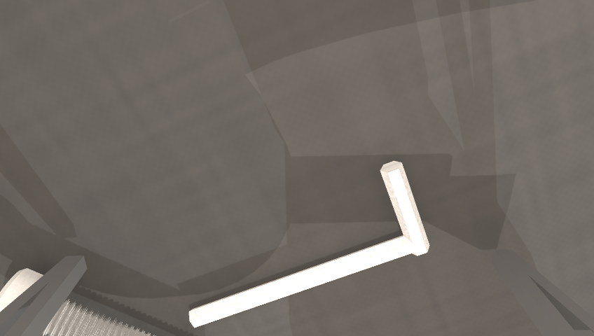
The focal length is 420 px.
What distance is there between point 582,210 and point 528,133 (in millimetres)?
28

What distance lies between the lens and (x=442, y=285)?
115mm

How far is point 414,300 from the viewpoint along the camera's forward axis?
117 mm

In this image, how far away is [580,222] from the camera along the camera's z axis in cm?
10.8

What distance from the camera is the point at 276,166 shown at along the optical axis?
99mm

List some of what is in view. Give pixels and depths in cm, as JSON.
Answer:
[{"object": "hex key", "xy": [336, 266], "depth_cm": 10.7}]

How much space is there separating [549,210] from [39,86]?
4.87 inches

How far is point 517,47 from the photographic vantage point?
0.293 ft

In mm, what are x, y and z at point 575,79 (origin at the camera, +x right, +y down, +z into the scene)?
(62, -20, 92)

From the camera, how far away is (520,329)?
0.12 m

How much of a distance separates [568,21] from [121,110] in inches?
3.84

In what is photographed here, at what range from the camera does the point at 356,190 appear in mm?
102

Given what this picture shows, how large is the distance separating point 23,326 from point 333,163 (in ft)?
0.24

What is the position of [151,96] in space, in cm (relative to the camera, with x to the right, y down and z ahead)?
(-3.2, -1.6, 9.2)

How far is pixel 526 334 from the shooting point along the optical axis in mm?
123
